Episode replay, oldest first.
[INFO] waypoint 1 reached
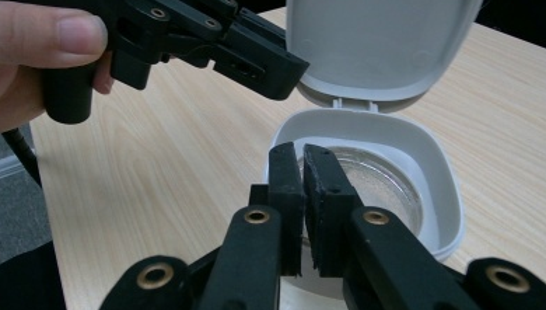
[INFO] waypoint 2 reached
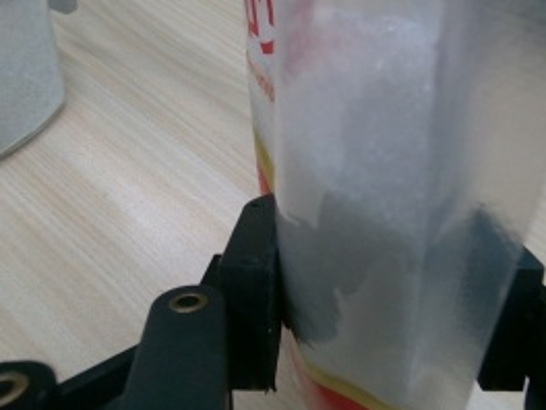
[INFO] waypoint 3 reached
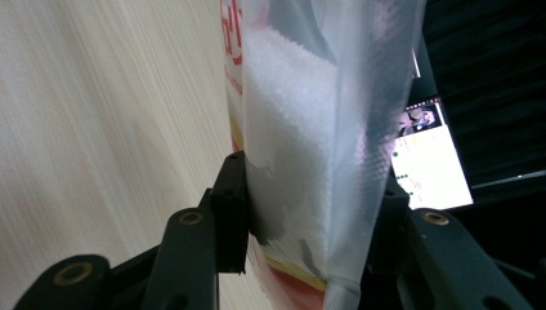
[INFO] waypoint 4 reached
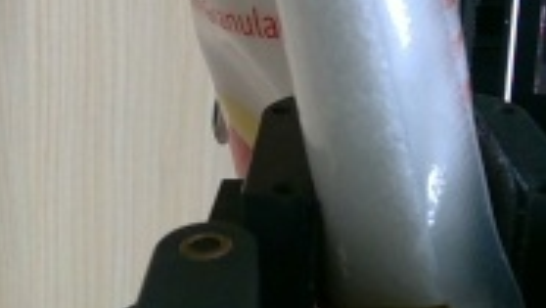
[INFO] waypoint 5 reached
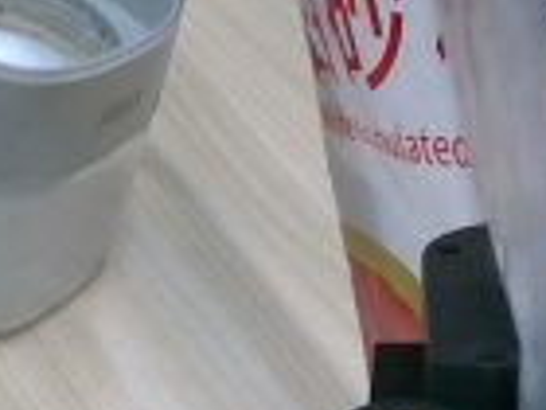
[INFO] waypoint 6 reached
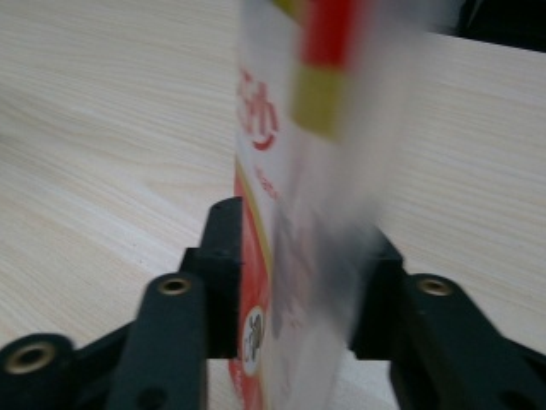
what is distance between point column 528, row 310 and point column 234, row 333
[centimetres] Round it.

17 centimeters.

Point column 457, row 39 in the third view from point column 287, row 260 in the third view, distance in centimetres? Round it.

187 centimeters.

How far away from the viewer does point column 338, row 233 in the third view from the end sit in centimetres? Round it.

8 centimeters.

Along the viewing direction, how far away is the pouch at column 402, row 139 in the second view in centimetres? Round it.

6 centimeters.

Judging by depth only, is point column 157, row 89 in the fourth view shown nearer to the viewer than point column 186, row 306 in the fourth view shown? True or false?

False.

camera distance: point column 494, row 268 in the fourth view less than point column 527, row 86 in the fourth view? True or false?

True.

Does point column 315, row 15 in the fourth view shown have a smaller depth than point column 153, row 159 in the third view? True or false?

True.

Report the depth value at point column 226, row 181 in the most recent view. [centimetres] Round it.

24 centimeters.

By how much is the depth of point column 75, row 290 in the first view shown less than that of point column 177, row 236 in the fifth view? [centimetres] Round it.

14 centimeters.

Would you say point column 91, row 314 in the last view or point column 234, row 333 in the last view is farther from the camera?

Point column 91, row 314 in the last view.

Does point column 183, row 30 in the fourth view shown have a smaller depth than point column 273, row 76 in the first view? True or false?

False.

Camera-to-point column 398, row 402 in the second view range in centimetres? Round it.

8 centimeters.

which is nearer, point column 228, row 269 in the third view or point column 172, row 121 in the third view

Point column 228, row 269 in the third view.

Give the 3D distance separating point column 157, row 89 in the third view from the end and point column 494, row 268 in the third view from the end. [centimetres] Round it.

35 centimeters.

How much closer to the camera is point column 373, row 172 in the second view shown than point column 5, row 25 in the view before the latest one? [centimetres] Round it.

20 centimeters.

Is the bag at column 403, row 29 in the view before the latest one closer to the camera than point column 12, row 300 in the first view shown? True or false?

True.

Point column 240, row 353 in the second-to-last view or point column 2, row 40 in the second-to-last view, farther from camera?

Point column 240, row 353 in the second-to-last view.

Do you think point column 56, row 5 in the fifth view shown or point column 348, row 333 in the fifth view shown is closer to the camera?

Point column 56, row 5 in the fifth view shown.

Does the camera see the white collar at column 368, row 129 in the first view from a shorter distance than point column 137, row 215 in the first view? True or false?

True.

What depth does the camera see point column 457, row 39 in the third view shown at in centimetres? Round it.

151 centimeters.

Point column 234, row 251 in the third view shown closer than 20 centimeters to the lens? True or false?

True.

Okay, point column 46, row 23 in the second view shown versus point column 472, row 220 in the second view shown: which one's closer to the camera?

Point column 472, row 220 in the second view shown.

